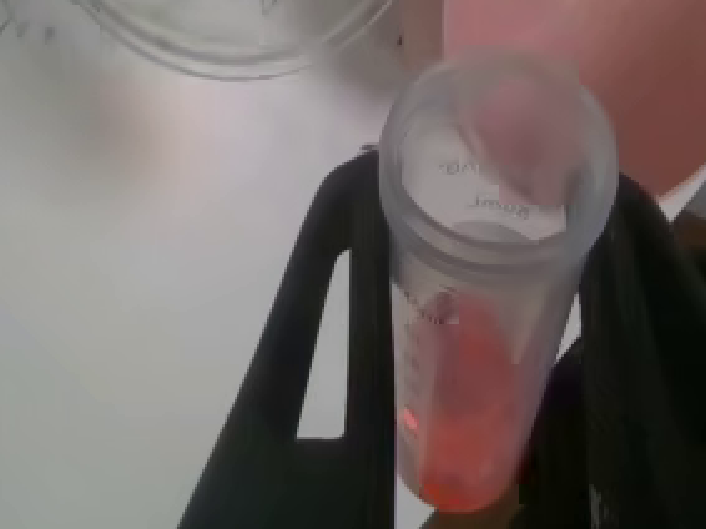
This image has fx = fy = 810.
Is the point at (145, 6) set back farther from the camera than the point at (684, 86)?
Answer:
No
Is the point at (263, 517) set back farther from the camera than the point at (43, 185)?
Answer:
No
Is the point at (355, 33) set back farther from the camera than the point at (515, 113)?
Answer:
Yes
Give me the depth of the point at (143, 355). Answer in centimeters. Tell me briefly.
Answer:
In this image, the depth of the point at (143, 355) is roughly 29.8 cm.
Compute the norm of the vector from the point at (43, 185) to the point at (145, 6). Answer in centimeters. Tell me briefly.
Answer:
distance from the point at (43, 185) to the point at (145, 6) is roughly 6.4 cm
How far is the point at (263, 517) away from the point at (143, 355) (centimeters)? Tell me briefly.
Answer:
The point at (143, 355) lies at a distance from the point at (263, 517) of about 23.1 cm.
